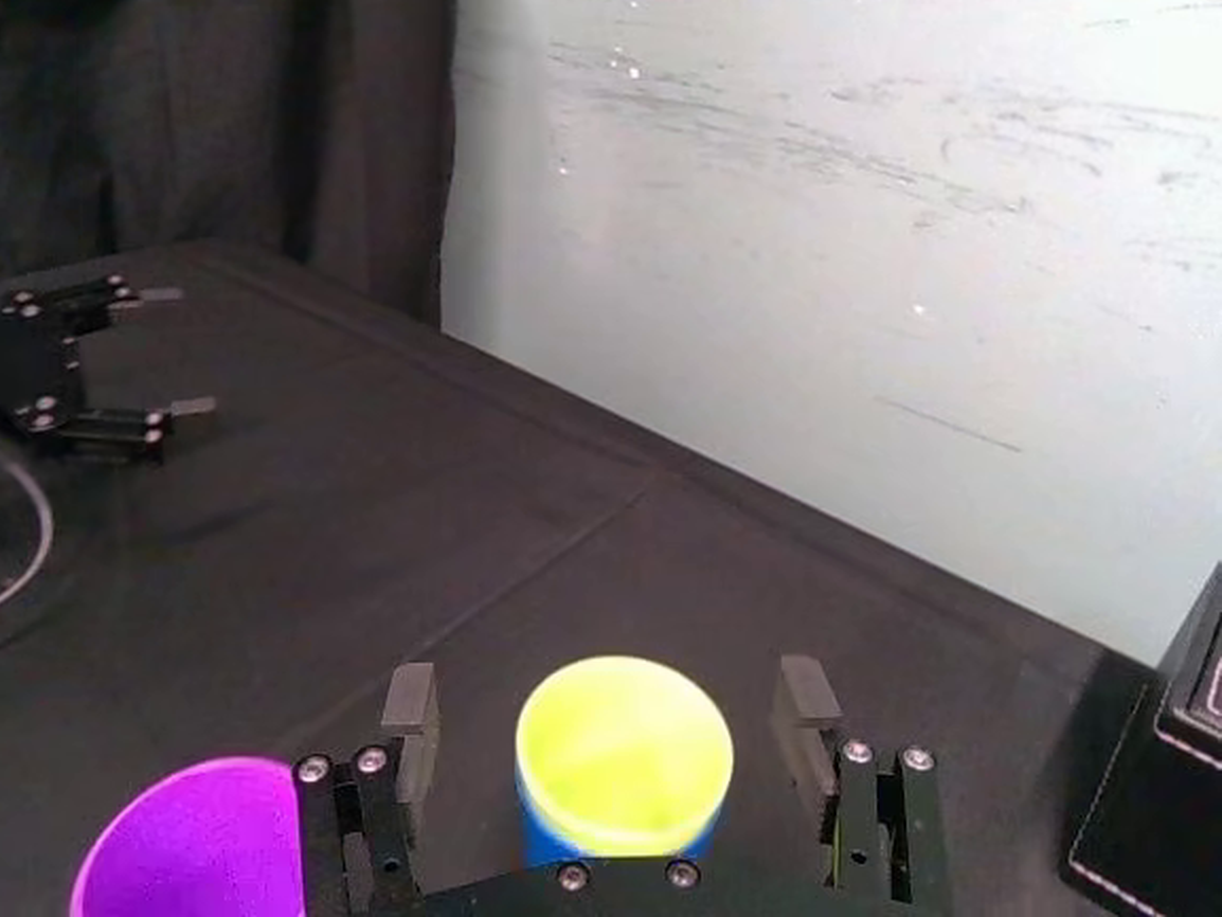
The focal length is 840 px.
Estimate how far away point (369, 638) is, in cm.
40.1
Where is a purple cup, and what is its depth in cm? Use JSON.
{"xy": [185, 846], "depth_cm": 24.8}
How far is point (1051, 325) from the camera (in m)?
0.62
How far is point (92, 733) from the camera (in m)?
0.35
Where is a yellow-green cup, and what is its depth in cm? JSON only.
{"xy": [625, 746], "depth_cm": 26.4}
